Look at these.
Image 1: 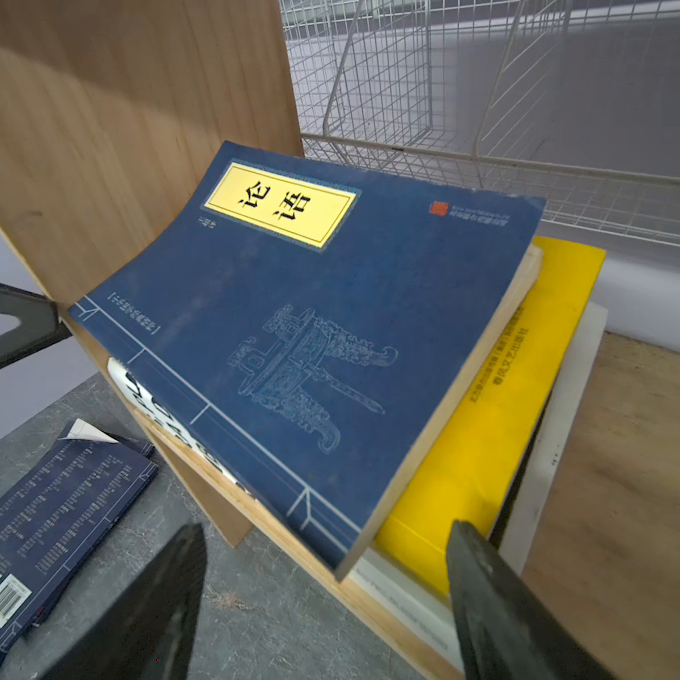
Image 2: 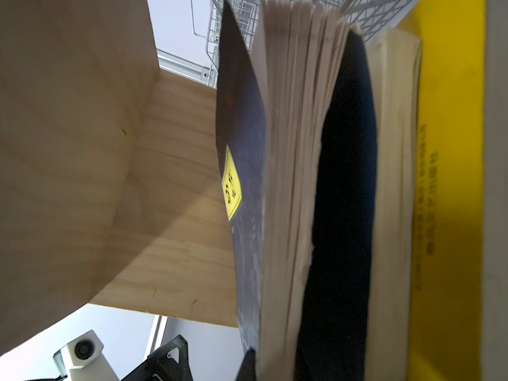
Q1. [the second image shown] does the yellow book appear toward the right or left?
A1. right

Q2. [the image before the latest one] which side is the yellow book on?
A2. right

